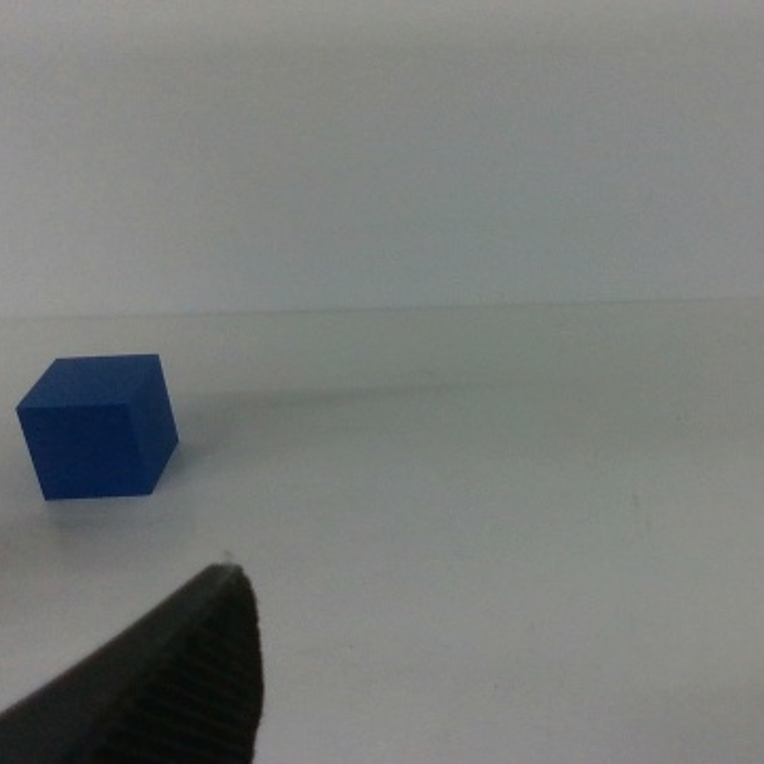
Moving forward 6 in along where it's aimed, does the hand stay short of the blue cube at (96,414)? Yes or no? Yes
